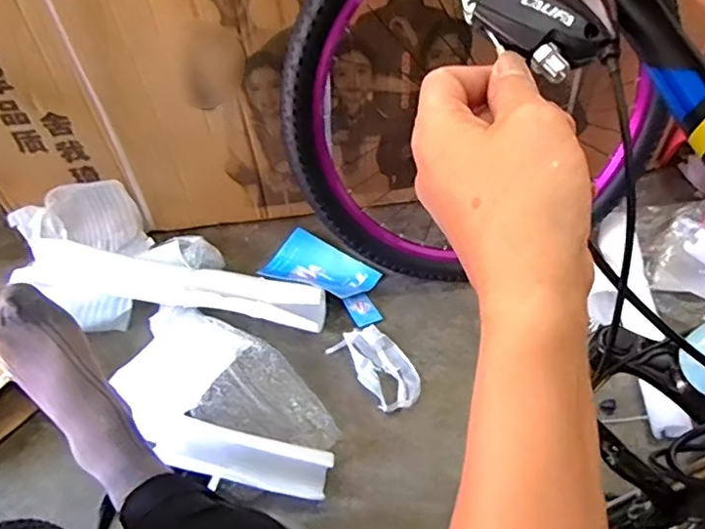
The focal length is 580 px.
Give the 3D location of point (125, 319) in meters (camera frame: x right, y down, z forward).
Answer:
(-0.422, 0.103, 1.102)

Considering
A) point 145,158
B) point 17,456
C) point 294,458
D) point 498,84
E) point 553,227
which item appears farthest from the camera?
point 145,158

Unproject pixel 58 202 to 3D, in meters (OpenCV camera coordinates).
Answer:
(-0.548, -0.115, 1.115)

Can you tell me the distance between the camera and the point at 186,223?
48.03 inches

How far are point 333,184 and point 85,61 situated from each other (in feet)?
1.434

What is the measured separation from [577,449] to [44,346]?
0.605m

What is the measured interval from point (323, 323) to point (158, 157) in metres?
0.434

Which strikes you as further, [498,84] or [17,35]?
[17,35]

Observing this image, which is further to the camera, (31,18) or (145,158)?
(145,158)

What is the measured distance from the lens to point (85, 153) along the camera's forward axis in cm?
108.0

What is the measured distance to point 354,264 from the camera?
3.815 ft

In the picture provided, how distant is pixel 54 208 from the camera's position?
3.673 ft

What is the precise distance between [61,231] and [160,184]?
22.0cm

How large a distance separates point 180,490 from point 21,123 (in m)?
0.729

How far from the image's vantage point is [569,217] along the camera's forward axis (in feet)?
0.740

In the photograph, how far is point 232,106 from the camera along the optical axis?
101.3cm

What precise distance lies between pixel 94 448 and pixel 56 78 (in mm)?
635

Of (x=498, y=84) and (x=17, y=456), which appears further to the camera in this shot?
(x=17, y=456)

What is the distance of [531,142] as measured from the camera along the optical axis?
0.233 meters

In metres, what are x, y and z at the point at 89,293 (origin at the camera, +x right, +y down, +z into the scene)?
(-0.478, 0.053, 1.082)

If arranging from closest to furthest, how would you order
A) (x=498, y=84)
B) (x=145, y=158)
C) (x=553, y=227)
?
(x=553, y=227)
(x=498, y=84)
(x=145, y=158)

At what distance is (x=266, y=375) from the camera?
0.977 metres

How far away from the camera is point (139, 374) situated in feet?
3.152
